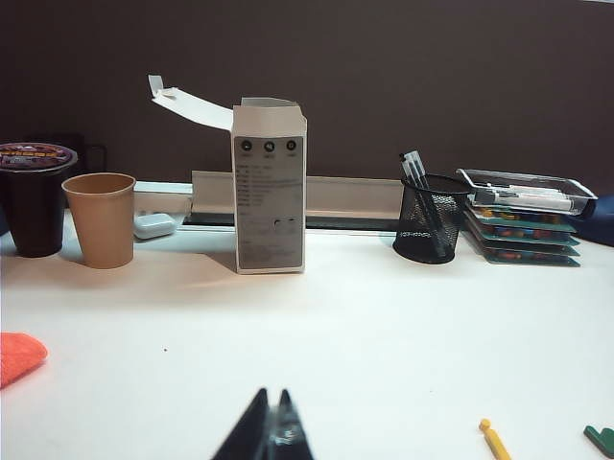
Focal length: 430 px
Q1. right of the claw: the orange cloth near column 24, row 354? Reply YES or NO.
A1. NO.

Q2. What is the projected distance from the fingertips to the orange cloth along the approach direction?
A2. 7.2 inches.

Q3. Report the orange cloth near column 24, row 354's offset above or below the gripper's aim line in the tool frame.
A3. 6.6 inches down.

